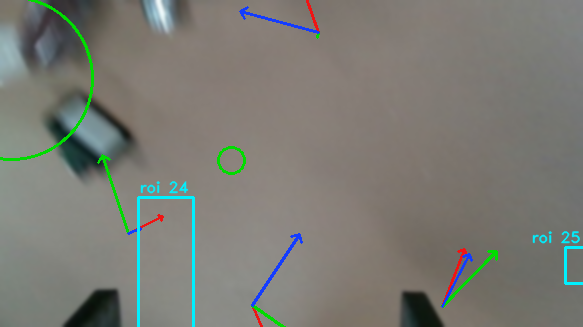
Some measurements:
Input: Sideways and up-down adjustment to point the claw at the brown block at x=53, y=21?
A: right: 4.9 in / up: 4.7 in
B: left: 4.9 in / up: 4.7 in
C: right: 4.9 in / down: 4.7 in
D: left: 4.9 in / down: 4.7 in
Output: B
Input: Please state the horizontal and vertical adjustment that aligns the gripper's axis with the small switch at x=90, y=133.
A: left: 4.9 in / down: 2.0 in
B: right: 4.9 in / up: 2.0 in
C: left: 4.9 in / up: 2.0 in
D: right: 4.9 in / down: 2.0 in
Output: C
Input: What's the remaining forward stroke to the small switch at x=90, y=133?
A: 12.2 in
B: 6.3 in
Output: B
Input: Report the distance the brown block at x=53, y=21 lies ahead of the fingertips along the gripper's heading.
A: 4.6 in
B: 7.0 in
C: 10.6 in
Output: A
